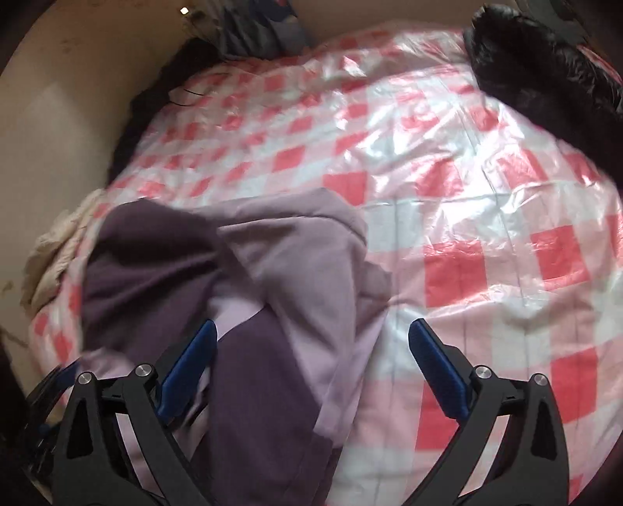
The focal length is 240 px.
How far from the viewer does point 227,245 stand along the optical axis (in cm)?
14.5

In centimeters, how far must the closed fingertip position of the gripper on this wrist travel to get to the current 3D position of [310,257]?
3.5

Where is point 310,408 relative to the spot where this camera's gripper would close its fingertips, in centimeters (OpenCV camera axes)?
(-0.1, 3.9, -3.0)

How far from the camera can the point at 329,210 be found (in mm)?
142

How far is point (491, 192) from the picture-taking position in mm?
187

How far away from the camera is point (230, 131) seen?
1.815 ft

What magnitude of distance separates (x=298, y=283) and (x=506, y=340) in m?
0.163

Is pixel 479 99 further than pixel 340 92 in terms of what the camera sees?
No

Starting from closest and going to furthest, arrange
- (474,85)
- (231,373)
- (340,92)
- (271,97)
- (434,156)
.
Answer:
(231,373) < (434,156) < (474,85) < (340,92) < (271,97)

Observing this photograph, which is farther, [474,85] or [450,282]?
[474,85]

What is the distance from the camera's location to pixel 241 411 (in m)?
0.091

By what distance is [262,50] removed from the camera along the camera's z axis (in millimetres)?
655

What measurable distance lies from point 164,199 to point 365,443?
0.614 meters

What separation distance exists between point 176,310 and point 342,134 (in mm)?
350

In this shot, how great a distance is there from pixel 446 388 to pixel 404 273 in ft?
0.431

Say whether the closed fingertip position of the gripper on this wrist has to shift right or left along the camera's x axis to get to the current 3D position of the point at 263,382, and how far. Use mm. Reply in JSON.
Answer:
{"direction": "left", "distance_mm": 23}

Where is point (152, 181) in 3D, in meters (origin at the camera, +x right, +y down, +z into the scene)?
(-0.424, -0.195, 0.525)

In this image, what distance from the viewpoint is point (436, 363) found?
0.078 m

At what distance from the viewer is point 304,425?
9.3 centimetres

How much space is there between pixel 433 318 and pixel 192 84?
92.4 cm

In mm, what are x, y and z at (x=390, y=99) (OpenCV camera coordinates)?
(149, -286, 358)

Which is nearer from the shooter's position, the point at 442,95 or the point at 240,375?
the point at 240,375

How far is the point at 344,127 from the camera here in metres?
0.364

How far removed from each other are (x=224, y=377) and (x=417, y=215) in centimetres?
20.9

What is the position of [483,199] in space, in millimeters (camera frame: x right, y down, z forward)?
(174, -55, 189)

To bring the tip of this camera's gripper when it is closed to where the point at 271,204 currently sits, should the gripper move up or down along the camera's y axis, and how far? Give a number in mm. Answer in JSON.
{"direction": "up", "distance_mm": 68}

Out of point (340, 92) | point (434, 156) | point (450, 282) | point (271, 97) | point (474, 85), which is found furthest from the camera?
point (271, 97)
